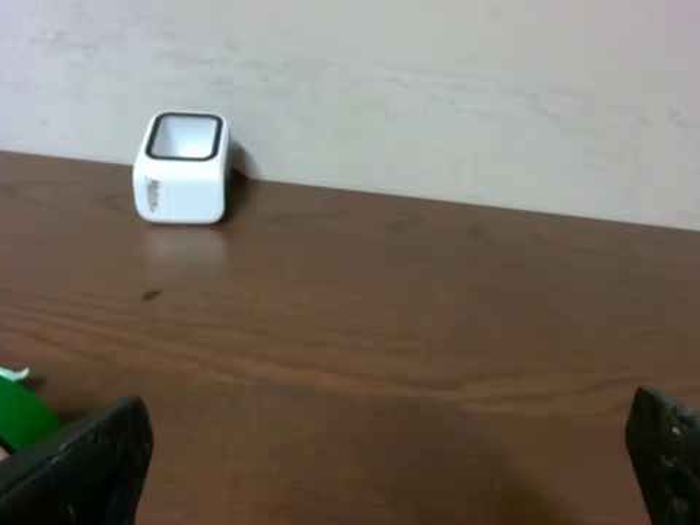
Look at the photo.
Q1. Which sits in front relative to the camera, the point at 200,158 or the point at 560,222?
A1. The point at 200,158.

